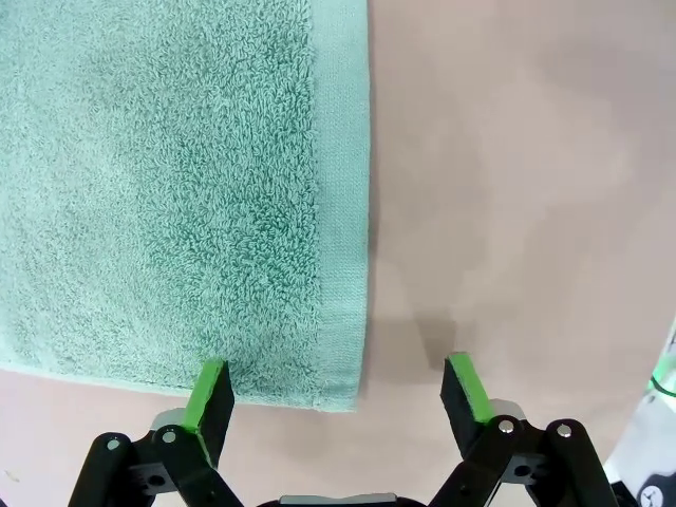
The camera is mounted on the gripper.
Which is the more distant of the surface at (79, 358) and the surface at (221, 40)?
surface at (79, 358)
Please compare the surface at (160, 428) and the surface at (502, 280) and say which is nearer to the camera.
surface at (160, 428)
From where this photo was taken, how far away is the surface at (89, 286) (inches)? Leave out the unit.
5.6
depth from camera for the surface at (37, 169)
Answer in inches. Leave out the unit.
4.8
